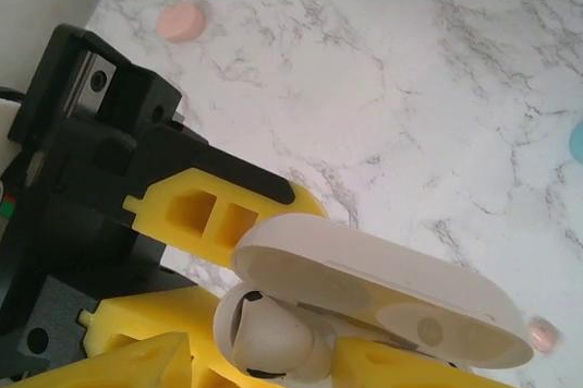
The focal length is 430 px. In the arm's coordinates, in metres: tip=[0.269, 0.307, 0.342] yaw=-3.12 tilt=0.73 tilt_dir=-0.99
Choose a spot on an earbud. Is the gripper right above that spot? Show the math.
Earbud: at (277, 332)
Spot straight below the gripper: (266, 347)
Gap right in the picture ≈ 0.003 m
Gap up in the picture ≈ 0.003 m
Picture right, in the arm's axes = (cos(yaw), sin(yaw)) = (cos(-3.12), sin(-3.12)) = (-1.000, -0.022)
Picture up, in the arm's axes = (-sin(yaw), cos(yaw)) = (0.022, -1.000)
Move = gap right × picture right + gap up × picture up = 0.003 × (-1.000, -0.022) + 0.003 × (0.022, -1.000) = (-0.003, -0.003) m
Goal = tip + move = (0.269, 0.307) + (-0.003, -0.003) = (0.266, 0.304) m
Distance to move = √((-0.003)² + (-0.003)²) = 0.004 m
Lined up (within 0.02 m)? 0.004 < 0.02, so yes
